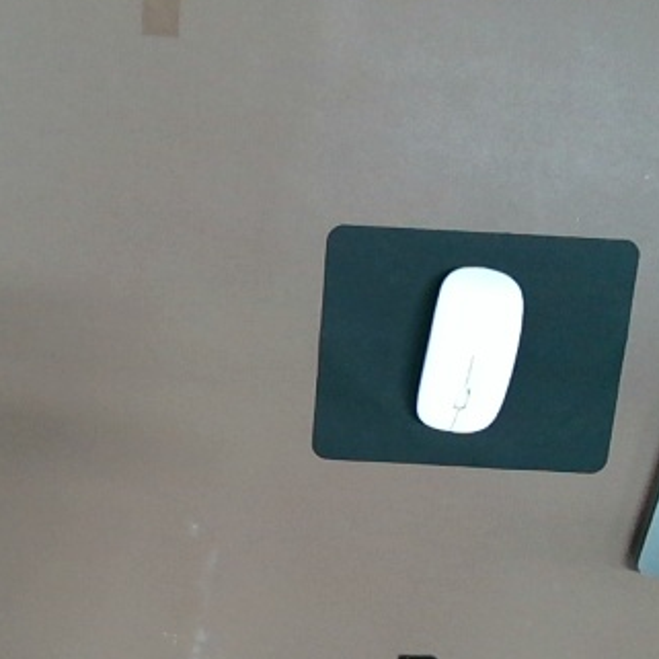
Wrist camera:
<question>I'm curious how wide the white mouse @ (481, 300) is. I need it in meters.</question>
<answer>0.059</answer>
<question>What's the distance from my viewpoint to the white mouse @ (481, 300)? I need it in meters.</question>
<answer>0.527</answer>
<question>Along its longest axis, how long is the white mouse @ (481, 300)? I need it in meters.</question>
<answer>0.111</answer>
